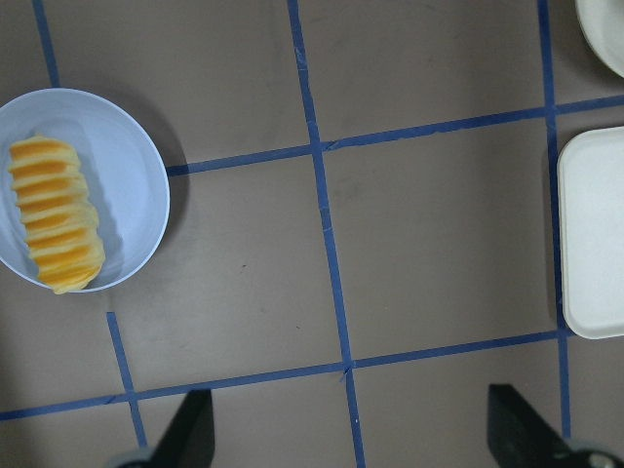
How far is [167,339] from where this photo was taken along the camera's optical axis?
49.9 centimetres

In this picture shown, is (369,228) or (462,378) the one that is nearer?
(369,228)

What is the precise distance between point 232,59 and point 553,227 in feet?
1.220

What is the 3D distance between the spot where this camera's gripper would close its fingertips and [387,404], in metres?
0.386

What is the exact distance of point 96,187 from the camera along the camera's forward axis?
468mm

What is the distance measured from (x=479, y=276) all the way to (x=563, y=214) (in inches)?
4.21

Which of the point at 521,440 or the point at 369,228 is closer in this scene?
the point at 521,440

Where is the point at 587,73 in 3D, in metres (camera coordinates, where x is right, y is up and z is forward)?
(0.272, 0.160, 0.449)

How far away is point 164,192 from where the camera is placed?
44.9 centimetres

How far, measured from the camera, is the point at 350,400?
513 mm

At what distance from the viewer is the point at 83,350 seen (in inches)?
19.71

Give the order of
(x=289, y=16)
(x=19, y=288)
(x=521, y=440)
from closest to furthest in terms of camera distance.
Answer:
(x=521, y=440)
(x=289, y=16)
(x=19, y=288)

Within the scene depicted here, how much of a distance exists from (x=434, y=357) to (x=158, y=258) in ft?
1.049

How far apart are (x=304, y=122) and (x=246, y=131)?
0.060 meters

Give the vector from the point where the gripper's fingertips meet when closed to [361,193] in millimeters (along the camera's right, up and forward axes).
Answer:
(37, 100, 310)

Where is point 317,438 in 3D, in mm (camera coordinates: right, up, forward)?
(4, -235, 522)

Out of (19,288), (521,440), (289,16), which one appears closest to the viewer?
(521,440)

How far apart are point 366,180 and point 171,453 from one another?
384 mm

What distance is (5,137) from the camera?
44.7 cm

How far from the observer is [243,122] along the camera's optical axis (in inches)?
17.97

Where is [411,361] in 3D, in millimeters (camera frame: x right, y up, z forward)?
(109, -142, 505)

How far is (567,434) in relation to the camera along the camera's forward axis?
0.522 metres

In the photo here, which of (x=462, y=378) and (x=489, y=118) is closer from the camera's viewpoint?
(x=489, y=118)

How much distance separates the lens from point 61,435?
51.9 cm

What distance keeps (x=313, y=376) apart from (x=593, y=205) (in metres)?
0.350

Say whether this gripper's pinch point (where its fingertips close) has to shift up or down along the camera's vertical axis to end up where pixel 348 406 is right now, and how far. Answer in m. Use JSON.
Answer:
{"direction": "down", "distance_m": 0.137}

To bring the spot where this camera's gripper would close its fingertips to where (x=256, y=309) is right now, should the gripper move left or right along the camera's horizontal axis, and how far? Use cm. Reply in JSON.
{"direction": "left", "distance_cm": 7.4}
